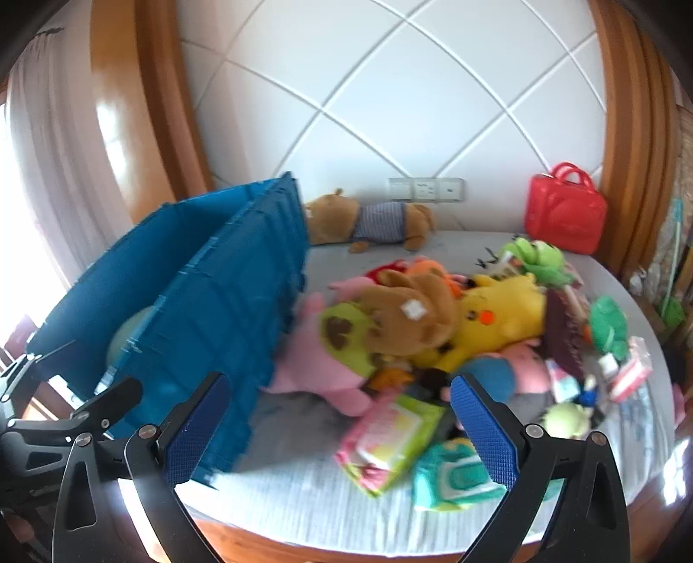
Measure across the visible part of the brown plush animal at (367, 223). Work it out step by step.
Actual size ≈ 14.9 cm
Edges: (362, 251), (372, 204)
Apparent size = √((372 - 362)² + (251 - 204)²) = 48 px
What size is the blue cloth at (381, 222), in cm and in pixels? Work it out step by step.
Actual size ≈ 14.3 cm
Edges: (356, 222), (404, 222)
Apparent size = 404 - 356 = 48 px
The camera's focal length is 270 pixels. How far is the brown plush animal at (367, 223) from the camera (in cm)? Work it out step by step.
Distance = focal length × actual size / apparent size = 270 × 14.9 / 48 = 83.8 cm
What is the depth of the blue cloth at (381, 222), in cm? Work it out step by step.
Distance = focal length × actual size / apparent size = 270 × 14.3 / 48 = 80.4 cm
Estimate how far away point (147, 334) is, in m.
0.19
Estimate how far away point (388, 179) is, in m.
0.81
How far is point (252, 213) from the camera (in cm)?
38.4
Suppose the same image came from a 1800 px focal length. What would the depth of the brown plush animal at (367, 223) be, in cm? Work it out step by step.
Distance = focal length × actual size / apparent size = 1800 × 14.9 / 48 = 558.8 cm
